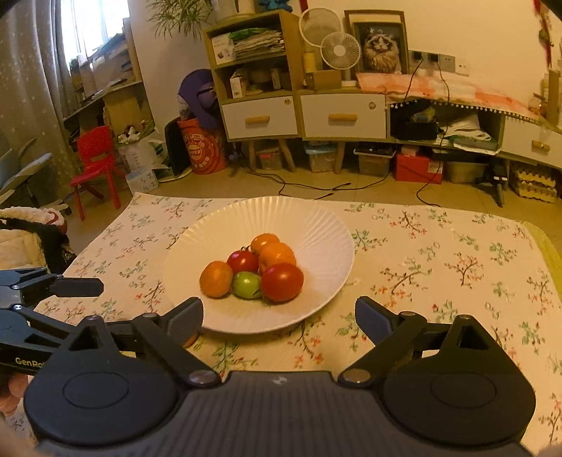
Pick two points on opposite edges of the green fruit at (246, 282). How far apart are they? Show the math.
Physical span ~ 2.7 cm
Opposite edges: (246, 271), (246, 299)
Span in pixels = 299 - 271 = 28 px
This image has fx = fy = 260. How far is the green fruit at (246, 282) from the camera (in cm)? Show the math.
Depth = focal length * physical span / span in pixels = 260 * 2.7 / 28 = 25.1 cm
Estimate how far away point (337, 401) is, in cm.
4.5
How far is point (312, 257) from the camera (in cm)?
28.9
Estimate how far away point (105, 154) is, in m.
1.374
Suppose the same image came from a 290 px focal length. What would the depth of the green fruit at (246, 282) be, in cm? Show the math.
Depth = focal length * physical span / span in pixels = 290 * 2.7 / 28 = 28.0 cm
